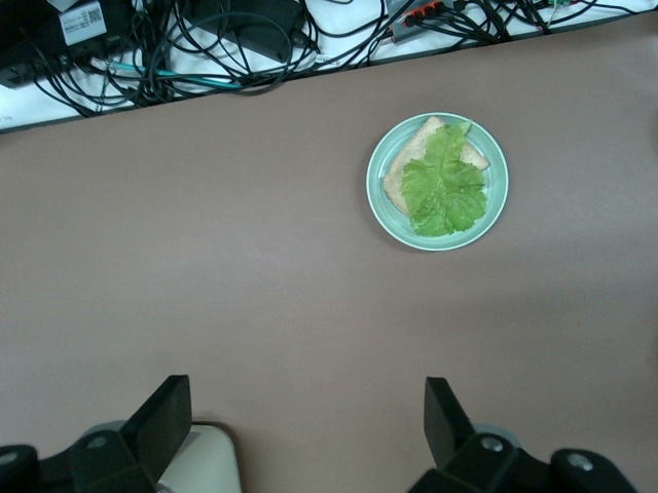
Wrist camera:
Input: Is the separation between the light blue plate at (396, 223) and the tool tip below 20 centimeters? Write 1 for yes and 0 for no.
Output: 0
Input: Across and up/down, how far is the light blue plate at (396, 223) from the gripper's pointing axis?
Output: 10.4 centimeters to the right, 6.5 centimeters up
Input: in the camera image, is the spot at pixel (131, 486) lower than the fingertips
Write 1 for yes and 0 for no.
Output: 1
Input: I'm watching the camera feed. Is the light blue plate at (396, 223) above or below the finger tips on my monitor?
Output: above
